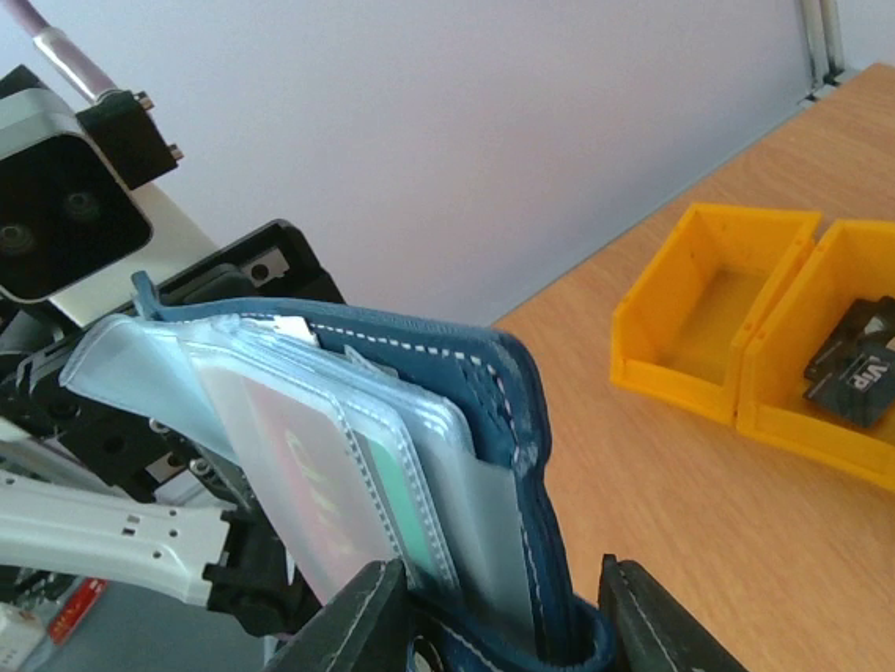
Operator: Point to the reddish credit card.
Robot: <309, 457>
